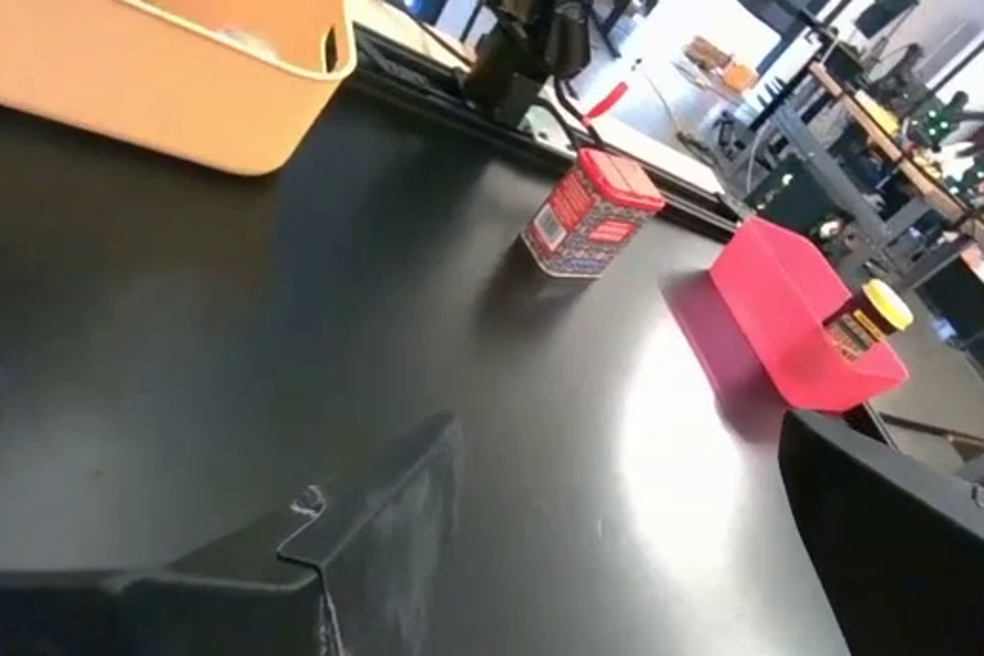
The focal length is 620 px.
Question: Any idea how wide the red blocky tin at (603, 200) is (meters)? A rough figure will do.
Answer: approx. 0.07m

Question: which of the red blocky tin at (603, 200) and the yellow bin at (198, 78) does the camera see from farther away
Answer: the red blocky tin

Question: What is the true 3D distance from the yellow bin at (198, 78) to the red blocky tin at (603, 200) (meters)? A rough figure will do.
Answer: approx. 0.23m

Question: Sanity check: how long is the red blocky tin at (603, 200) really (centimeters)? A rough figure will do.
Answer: approx. 10cm

